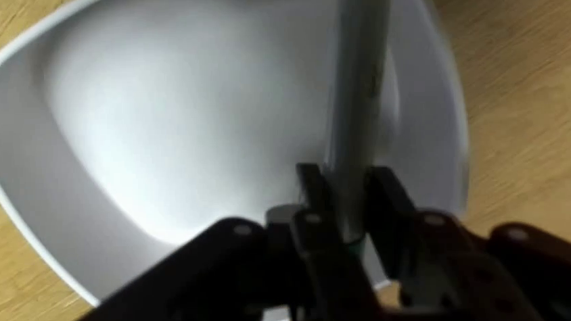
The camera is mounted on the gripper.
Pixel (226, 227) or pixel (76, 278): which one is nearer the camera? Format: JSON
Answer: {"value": "pixel (226, 227)"}
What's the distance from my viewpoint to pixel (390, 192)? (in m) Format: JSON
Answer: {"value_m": 0.149}
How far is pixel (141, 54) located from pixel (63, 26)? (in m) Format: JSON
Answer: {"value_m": 0.035}
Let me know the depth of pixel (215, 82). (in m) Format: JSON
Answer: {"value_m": 0.240}
